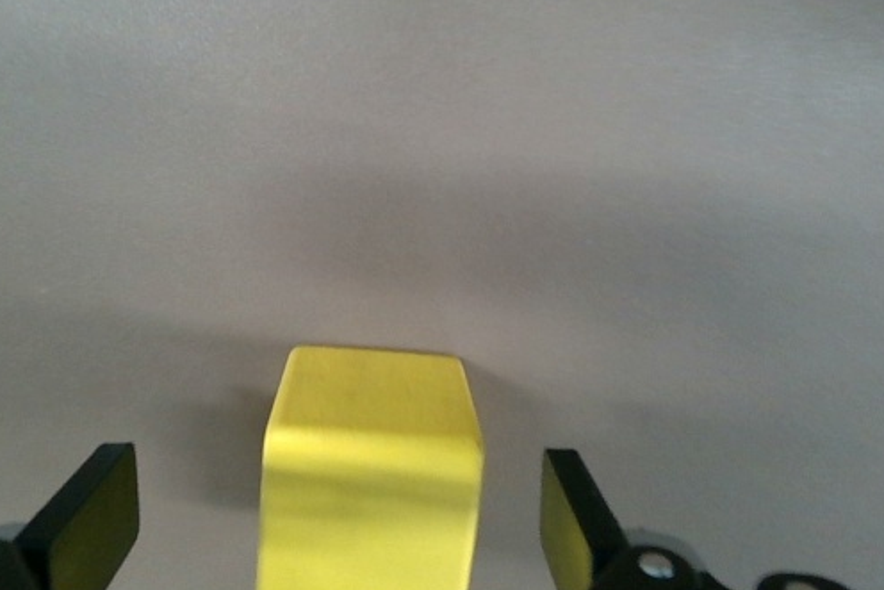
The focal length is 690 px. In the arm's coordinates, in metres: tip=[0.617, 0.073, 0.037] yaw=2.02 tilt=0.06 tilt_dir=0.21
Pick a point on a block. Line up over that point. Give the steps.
Block: pixel (371, 489)
Going straight down, the gripper lands at: (345, 465)
Offset right in the picture ≈ 0.007 m
Offset up in the picture ≈ 0.000 m
Picture right, in the arm's axes = (cos(yaw), sin(yaw)) = (cos(2.02), sin(2.02)) = (-0.434, 0.901)
Picture up, in the arm's axes = (-sin(yaw), cos(yaw)) = (-0.901, -0.434)
Move = offset right × picture right + offset up × picture up = 0.007 × (-0.434, 0.901) + 0.000 × (-0.901, -0.434) = (-0.003, 0.006) m
New position = tip + move = (0.617, 0.073) + (-0.003, 0.006) = (0.614, 0.079) m
Distance to move = √((-0.003)² + 0.006²) = 0.007 m
Lined up to begin with (within 0.02 m)? 0.007 < 0.02, so yes
